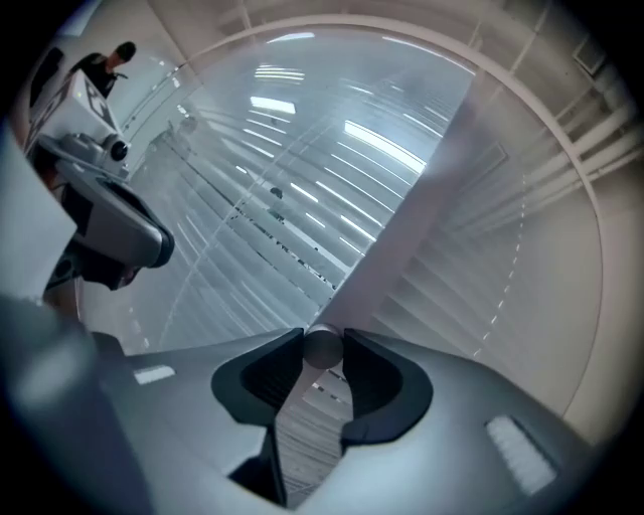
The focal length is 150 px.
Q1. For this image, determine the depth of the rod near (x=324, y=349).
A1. The camera is 10.7 centimeters from the rod near (x=324, y=349).

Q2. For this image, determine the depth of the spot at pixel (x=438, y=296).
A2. The camera is 13.0 centimeters from the spot at pixel (x=438, y=296).

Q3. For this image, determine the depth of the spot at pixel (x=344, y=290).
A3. The camera is 12.5 centimeters from the spot at pixel (x=344, y=290).

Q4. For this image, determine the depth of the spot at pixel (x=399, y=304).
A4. The camera is 13.3 centimeters from the spot at pixel (x=399, y=304).

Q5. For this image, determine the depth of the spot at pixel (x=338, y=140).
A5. The camera is 17.4 centimeters from the spot at pixel (x=338, y=140).

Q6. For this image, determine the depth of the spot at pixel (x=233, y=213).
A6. The camera is 17.6 centimeters from the spot at pixel (x=233, y=213).

